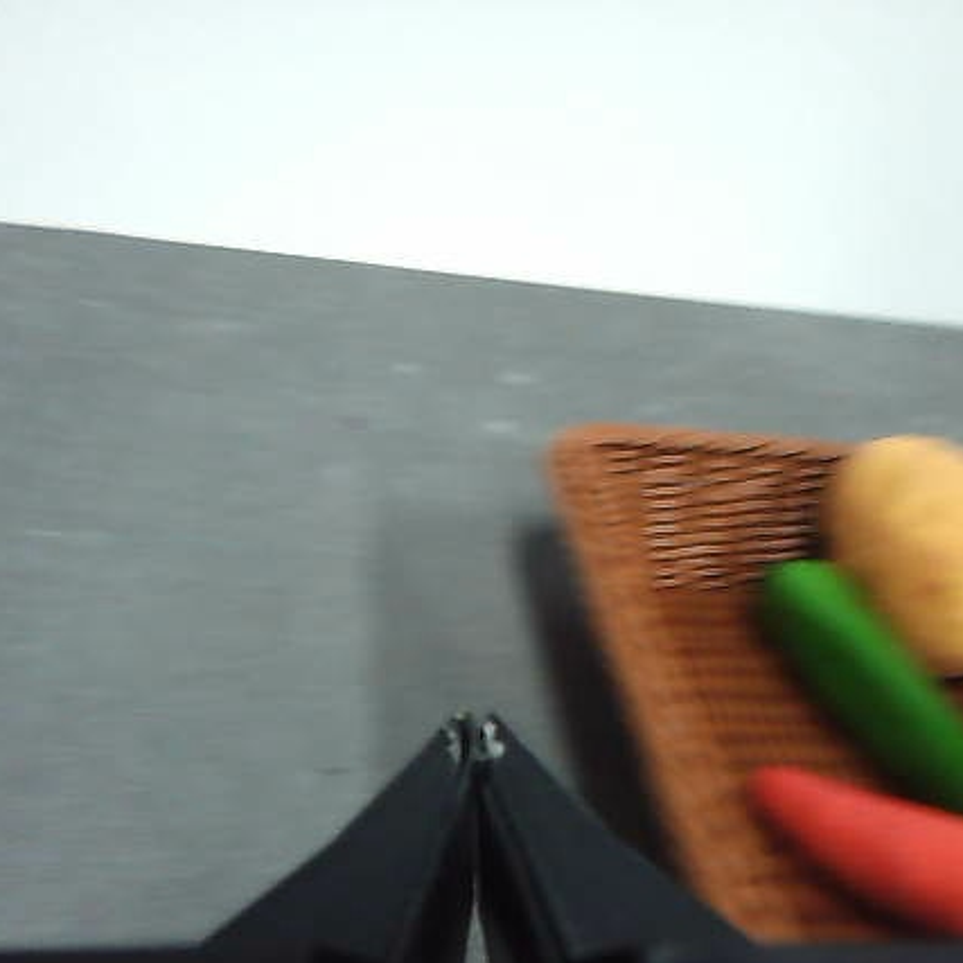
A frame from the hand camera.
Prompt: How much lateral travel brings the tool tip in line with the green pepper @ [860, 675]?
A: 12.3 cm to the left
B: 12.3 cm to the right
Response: B: 12.3 cm to the right

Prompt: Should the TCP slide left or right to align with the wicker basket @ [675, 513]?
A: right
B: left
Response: A: right

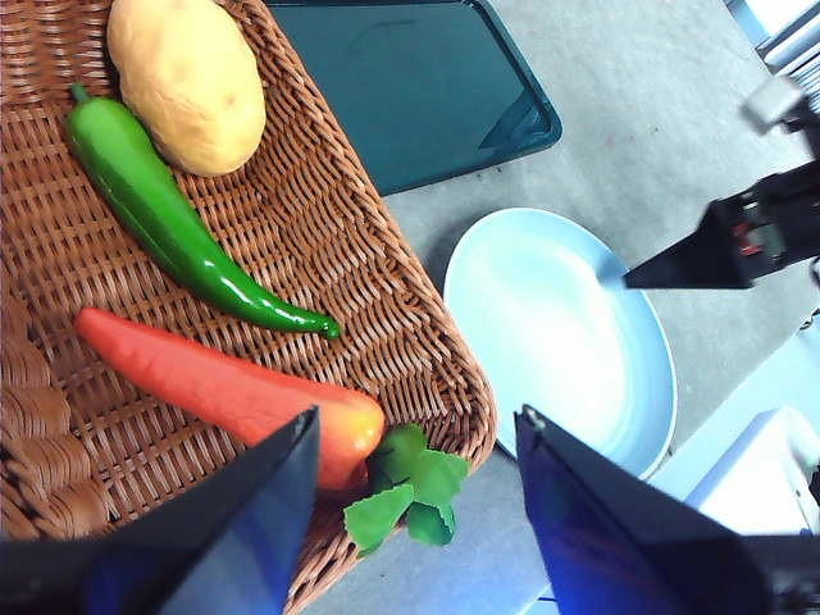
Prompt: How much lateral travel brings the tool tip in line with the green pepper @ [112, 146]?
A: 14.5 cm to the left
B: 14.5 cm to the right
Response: A: 14.5 cm to the left

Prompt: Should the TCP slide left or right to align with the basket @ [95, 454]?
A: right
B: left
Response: B: left

